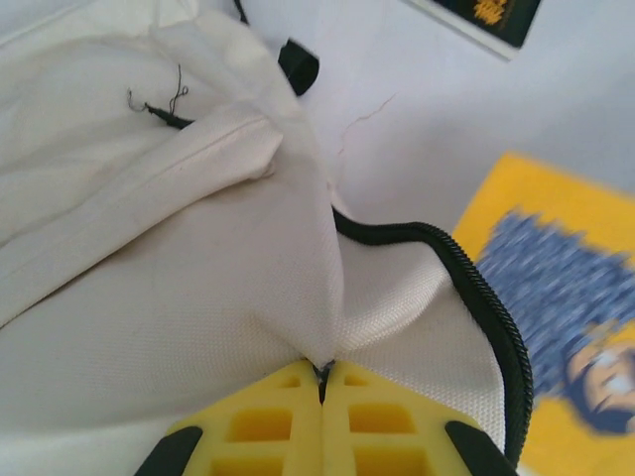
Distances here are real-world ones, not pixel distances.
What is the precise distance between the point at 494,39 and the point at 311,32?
19.1 centimetres

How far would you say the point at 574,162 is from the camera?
38.9 cm

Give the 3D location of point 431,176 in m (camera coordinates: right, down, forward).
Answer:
(0.105, -0.057, 0.361)

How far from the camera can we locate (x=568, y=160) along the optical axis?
15.28 inches

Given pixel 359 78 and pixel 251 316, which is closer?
pixel 251 316

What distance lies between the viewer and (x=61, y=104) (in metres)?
0.301

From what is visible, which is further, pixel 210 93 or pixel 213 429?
pixel 210 93

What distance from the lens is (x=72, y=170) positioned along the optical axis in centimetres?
27.2

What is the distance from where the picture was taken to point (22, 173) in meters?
0.270

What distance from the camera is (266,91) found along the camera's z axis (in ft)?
0.978

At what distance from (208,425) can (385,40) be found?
39.9 centimetres

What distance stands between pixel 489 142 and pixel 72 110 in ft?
1.201

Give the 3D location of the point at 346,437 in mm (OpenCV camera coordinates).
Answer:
(4, 31, 60)

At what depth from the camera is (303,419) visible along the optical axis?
2.58 inches

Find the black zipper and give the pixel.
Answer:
[486,297]

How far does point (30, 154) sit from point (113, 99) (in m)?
0.074

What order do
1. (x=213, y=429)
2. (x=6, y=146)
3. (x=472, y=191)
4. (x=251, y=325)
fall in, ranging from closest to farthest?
(x=213, y=429) < (x=251, y=325) < (x=6, y=146) < (x=472, y=191)

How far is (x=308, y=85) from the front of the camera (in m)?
0.347
